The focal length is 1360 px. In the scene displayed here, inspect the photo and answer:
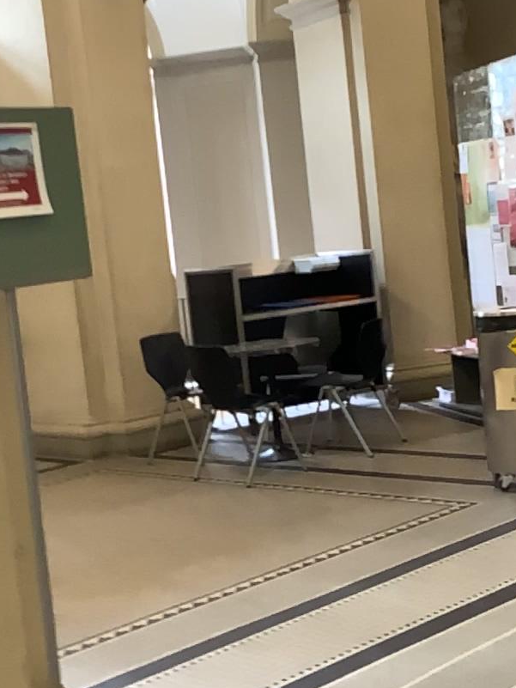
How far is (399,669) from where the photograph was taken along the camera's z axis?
441cm

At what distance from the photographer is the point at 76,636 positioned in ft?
16.4

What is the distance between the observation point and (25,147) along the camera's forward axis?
9.93 feet

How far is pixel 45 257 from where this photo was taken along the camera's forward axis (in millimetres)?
3078
